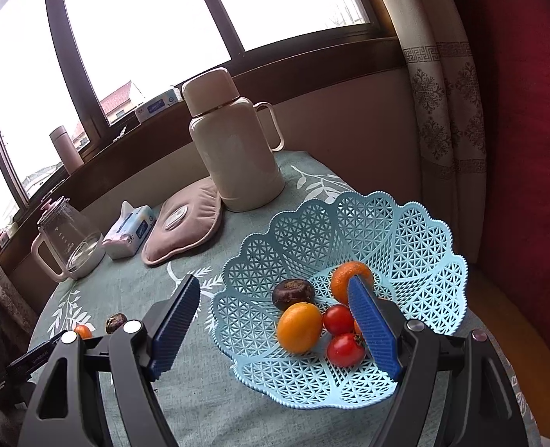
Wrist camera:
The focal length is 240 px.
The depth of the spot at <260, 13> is 21.3 inches.
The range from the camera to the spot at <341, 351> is 6.2 inches.
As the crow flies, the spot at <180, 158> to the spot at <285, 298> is 21.0 inches.
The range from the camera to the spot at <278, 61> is 20.9 inches.
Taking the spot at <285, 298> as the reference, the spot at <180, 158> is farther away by 15.5 inches.
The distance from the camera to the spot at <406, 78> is 24.3 inches.
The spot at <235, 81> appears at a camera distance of 21.1 inches.
